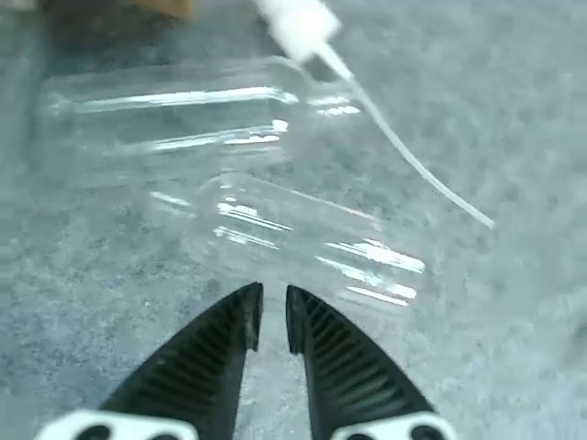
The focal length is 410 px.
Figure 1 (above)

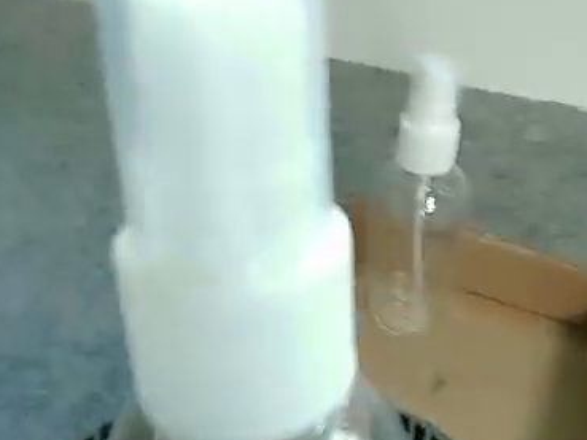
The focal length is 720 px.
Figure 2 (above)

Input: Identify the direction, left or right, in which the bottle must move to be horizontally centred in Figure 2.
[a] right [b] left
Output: [b]
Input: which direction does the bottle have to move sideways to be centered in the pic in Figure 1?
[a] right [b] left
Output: [a]
